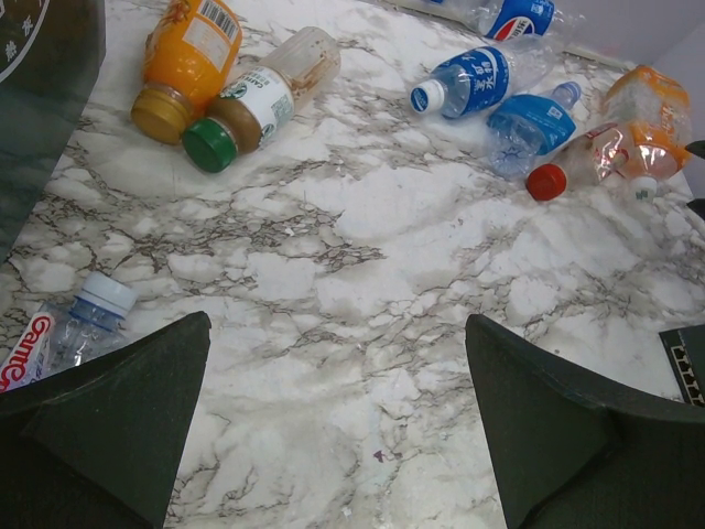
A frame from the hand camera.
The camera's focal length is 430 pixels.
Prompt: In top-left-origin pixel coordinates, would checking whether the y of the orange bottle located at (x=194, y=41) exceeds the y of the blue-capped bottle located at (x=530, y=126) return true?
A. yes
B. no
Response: B

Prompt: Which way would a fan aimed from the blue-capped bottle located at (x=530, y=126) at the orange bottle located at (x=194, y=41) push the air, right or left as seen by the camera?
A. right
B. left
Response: B

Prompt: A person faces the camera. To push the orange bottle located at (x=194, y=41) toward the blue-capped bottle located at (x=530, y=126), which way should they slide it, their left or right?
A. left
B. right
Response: A

